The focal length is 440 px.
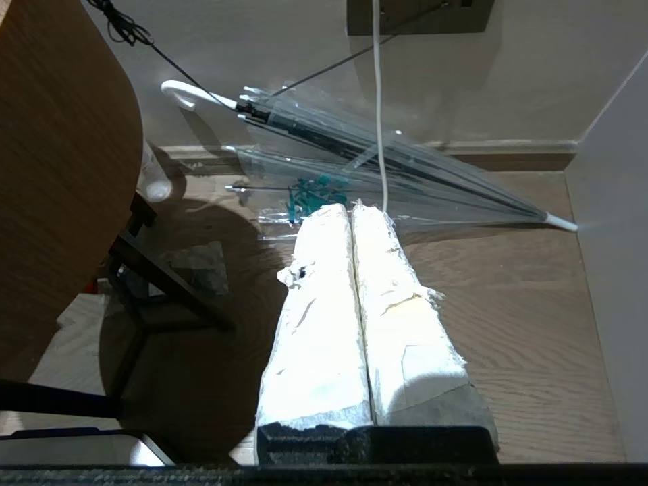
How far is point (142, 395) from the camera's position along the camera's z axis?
0.694 m

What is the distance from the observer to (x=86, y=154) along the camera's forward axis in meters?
0.287

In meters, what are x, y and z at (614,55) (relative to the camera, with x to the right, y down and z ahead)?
(0.380, -0.246, 0.577)

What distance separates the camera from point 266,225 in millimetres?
799

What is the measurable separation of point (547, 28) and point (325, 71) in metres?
0.286

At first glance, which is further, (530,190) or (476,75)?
(530,190)

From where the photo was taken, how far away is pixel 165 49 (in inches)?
23.07

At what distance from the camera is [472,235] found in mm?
773

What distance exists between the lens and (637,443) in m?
0.613

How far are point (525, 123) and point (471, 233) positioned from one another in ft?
0.654

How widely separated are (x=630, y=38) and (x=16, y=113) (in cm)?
66.3

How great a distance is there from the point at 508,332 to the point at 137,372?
0.615 m

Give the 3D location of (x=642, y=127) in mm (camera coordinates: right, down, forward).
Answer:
(421, -152, 583)

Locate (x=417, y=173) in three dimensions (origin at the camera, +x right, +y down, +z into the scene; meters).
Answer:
(0.148, -0.111, 0.705)

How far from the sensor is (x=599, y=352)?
27.46 inches

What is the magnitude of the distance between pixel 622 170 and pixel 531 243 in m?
0.183

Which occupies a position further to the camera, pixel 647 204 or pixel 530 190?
pixel 530 190

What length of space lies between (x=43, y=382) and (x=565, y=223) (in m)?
0.935

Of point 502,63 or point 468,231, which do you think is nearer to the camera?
point 502,63

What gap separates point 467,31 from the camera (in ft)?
1.793

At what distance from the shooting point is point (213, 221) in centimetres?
80.9
